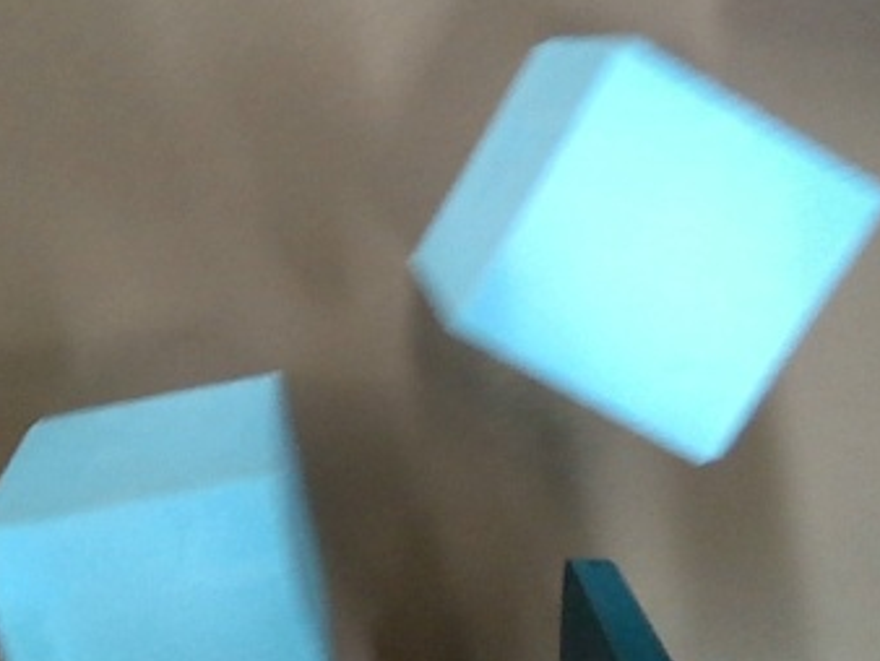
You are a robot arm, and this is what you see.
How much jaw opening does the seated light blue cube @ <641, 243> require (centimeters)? Roughly 7.9 cm.
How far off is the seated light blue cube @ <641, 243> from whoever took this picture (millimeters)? Roughly 187 mm.
